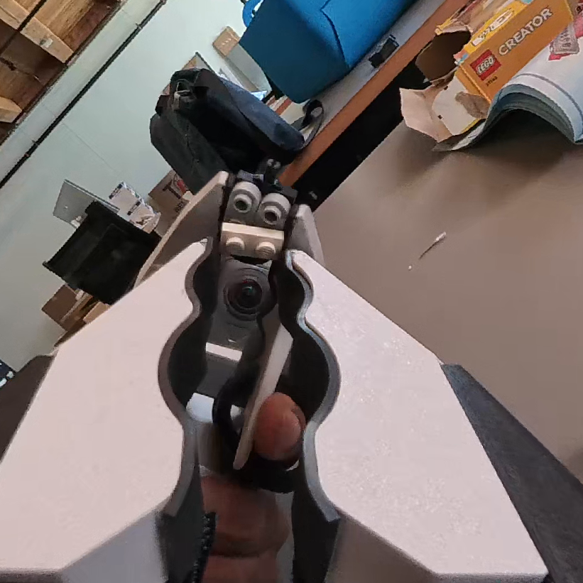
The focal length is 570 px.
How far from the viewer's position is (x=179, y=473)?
0.074 m

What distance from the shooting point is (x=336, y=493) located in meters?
0.073

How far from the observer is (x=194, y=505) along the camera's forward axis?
0.077 m

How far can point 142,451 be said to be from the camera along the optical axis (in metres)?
0.076

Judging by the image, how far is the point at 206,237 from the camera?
147 mm

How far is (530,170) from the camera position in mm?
330
